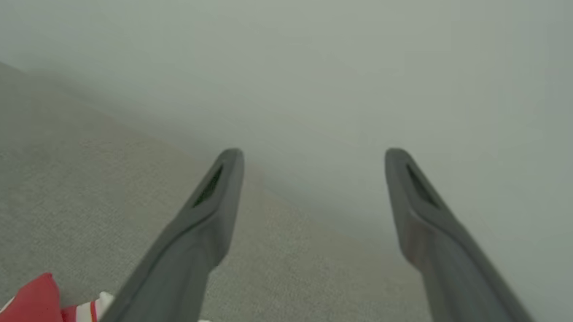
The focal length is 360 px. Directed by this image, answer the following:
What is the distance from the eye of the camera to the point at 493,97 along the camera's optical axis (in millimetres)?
420

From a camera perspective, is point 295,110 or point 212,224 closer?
point 212,224

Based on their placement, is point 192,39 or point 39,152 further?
point 192,39

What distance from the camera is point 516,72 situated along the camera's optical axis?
0.40 meters

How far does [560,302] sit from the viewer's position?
50.5cm

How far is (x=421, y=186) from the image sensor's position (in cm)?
8.9

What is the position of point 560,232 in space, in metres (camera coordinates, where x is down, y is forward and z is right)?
(0.098, 0.458, 0.376)

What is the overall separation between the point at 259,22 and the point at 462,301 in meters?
0.51

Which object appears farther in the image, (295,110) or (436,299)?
(295,110)

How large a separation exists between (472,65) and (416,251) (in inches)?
16.22

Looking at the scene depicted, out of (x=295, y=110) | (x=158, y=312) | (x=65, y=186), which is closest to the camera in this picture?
(x=158, y=312)

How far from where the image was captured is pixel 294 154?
0.59m

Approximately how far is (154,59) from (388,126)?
0.42m

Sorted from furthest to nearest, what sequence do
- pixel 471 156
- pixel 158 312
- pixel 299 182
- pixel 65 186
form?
1. pixel 299 182
2. pixel 471 156
3. pixel 65 186
4. pixel 158 312

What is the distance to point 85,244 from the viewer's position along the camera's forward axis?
32.6 centimetres

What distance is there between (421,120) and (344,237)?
195 millimetres

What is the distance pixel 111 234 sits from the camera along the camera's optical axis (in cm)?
34.1

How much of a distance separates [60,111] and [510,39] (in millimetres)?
581

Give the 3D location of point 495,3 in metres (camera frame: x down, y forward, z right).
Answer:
(-0.180, 0.375, 0.239)

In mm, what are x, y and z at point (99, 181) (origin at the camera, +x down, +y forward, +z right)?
(21, 394, -200)

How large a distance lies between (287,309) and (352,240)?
0.13 metres

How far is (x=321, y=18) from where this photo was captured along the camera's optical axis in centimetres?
47.1

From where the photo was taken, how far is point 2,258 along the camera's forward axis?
298mm
